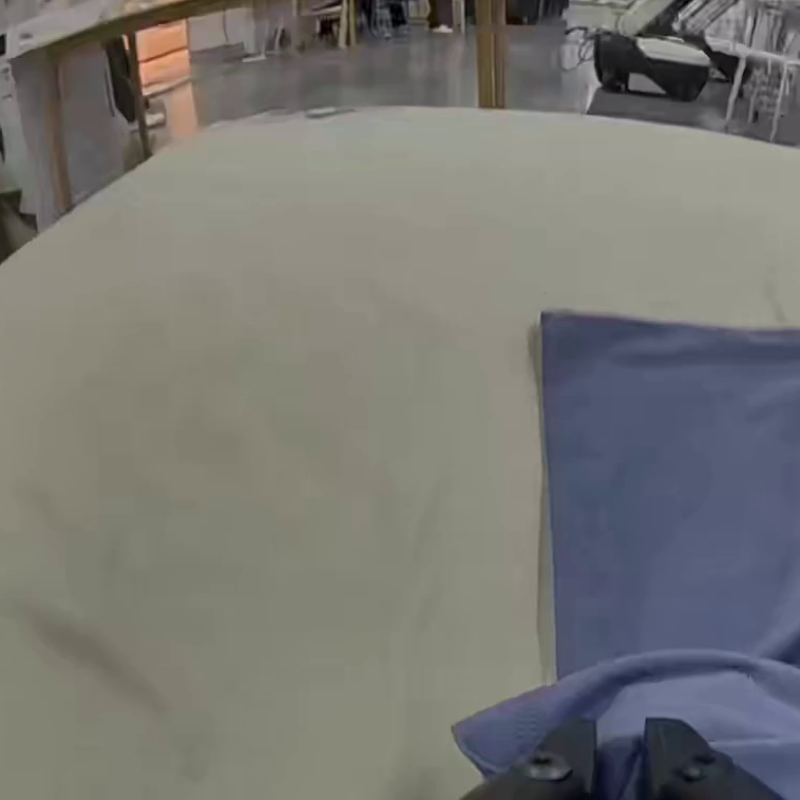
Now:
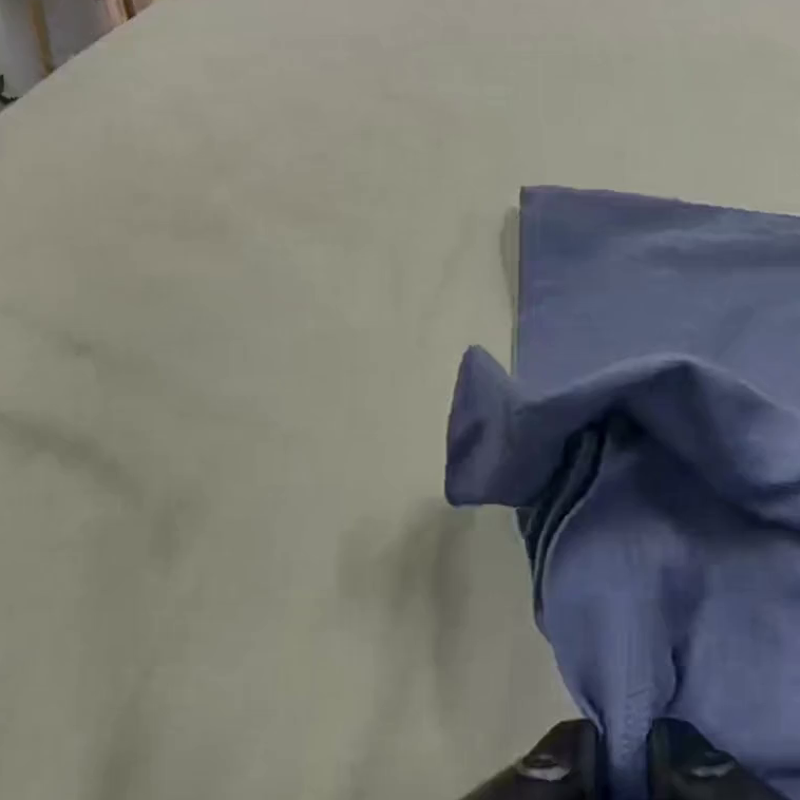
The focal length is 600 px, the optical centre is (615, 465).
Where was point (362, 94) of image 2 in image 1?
[356, 294]
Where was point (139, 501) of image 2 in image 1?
[167, 707]
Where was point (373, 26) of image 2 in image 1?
[368, 207]
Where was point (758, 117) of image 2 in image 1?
[720, 316]
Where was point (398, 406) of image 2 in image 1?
[387, 643]
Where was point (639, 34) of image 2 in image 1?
[614, 221]
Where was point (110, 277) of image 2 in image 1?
[127, 474]
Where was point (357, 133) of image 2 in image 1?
[350, 342]
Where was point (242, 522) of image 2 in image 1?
[258, 738]
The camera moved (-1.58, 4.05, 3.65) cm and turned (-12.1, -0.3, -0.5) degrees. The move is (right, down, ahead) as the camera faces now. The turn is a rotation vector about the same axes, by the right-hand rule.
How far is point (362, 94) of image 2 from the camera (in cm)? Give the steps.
In image 1: (356, 294)
Lens distortion: too large to triangulate
Depth ≈ 32.7 cm
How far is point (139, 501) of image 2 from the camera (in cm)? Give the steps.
In image 1: (167, 707)
Lens distortion: too large to triangulate
Depth ≈ 15.6 cm
